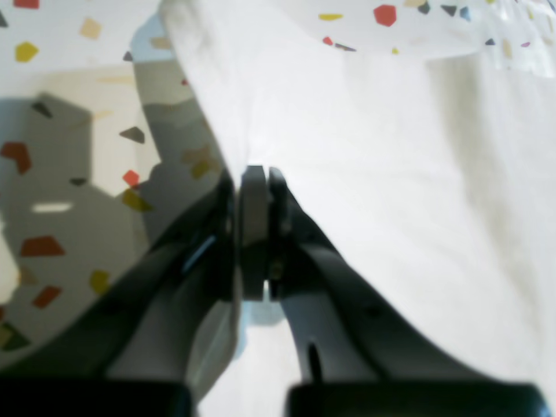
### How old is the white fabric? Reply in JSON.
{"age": null, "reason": "The photo can't show how old the fabric is."}

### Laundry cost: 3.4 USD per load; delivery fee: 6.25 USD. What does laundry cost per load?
3.4 USD per load

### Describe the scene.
A close-up view shows dark, blurry gripper fingers reaching in from the bottom and meeting at the edge of a white cloth. The cloth lies over a pale surface speckled with red, yellow, tan and dark chips. Shadows fall across the surface on the left.

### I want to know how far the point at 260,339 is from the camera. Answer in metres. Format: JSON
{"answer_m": 0.132}

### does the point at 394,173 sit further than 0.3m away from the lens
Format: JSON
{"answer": false}

